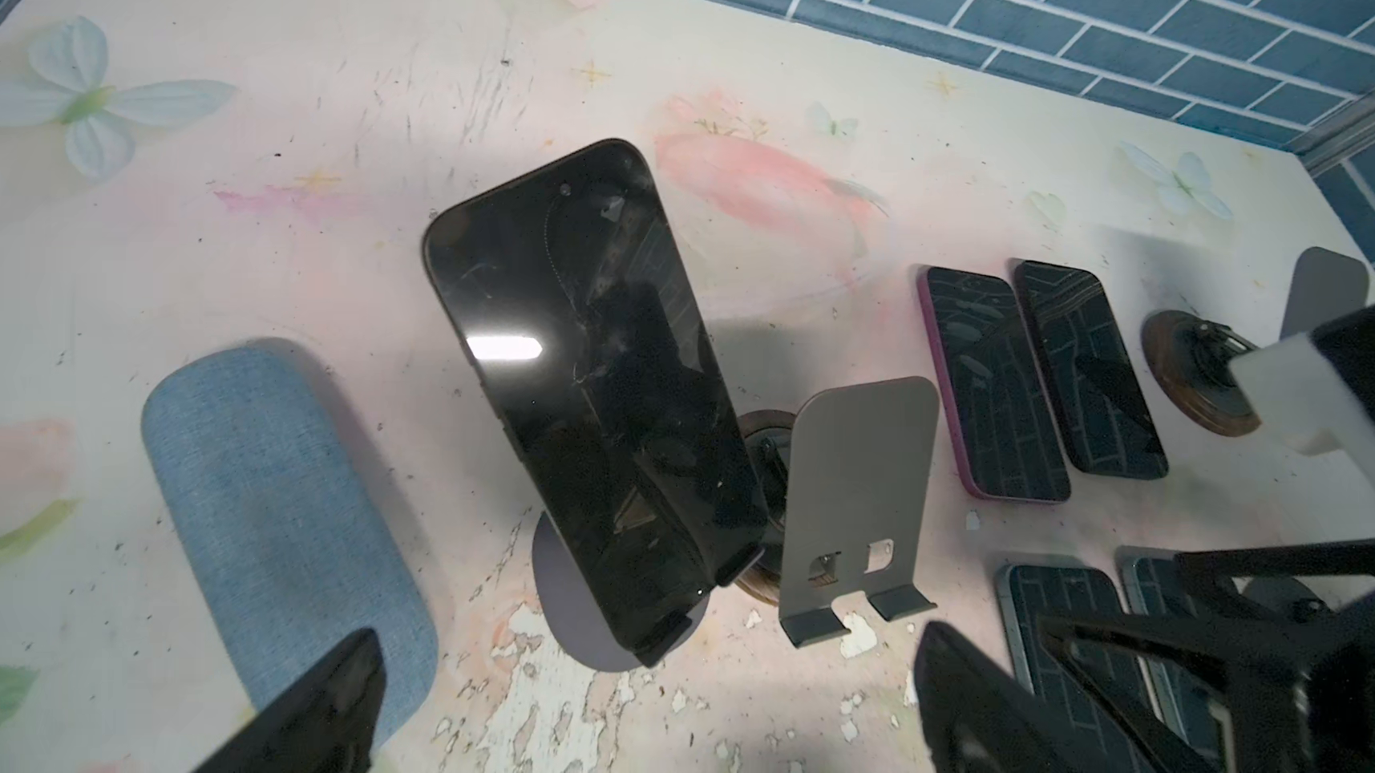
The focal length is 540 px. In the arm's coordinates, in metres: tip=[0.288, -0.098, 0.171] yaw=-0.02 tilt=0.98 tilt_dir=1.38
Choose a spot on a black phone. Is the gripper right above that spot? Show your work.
Black phone: pixel (556, 273)
Where the gripper would land: (546, 652)
Offset right in the picture ≈ -0.018 m
Offset up in the picture ≈ 0.088 m
Picture right, in the arm's axes = (cos(yaw), sin(yaw)) = (cos(-0.02), sin(-0.02)) = (1.000, -0.020)
Picture up, in the arm's axes = (-sin(yaw), cos(yaw)) = (0.020, 1.000)
Move = offset right · picture right + offset up · picture up = -0.018 · (1.000, -0.020) + 0.088 · (0.020, 1.000) = (-0.016, 0.088) m
New position = tip + move = (0.288, -0.098) + (-0.016, 0.088) = (0.272, -0.010) m
Distance to move = √((-0.016)² + 0.088²) = 0.089 m
Lined up (within 0.02 m)? 0.089 ≥ 0.02, so no
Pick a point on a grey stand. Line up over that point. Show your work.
Grey stand: pixel (861, 443)
Where the gripper would land: (546, 652)
Offset right in the picture ≈ 0.111 m
Offset up in the picture ≈ 0.065 m
Picture right, in the arm's axes = (cos(yaw), sin(yaw)) = (cos(-0.02), sin(-0.02)) = (1.000, -0.020)
Picture up, in the arm's axes = (-sin(yaw), cos(yaw)) = (0.020, 1.000)
Move = offset right · picture right + offset up · picture up = 0.111 · (1.000, -0.020) + 0.065 · (0.020, 1.000) = (0.112, 0.063) m
New position = tip + move = (0.288, -0.098) + (0.112, 0.063) = (0.400, -0.035) m
Distance to move = √(0.112² + 0.063²) = 0.129 m
Lined up already (within 0.02 m)? 0.129 ≥ 0.02, so no
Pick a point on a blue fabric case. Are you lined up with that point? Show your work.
Blue fabric case: pixel (284, 530)
Where the gripper would land: (546, 652)
Offset right in the picture ≈ -0.105 m
Offset up in the picture ≈ 0.039 m
Picture right, in the arm's axes = (cos(yaw), sin(yaw)) = (cos(-0.02), sin(-0.02)) = (1.000, -0.020)
Picture up, in the arm's axes = (-sin(yaw), cos(yaw)) = (0.020, 1.000)
Move = offset right · picture right + offset up · picture up = -0.105 · (1.000, -0.020) + 0.039 · (0.020, 1.000) = (-0.104, 0.041) m
New position = tip + move = (0.288, -0.098) + (-0.104, 0.041) = (0.184, -0.057) m
Distance to move = √((-0.104)² + 0.041²) = 0.112 m
Lined up (within 0.02 m)? 0.112 ≥ 0.02, so no
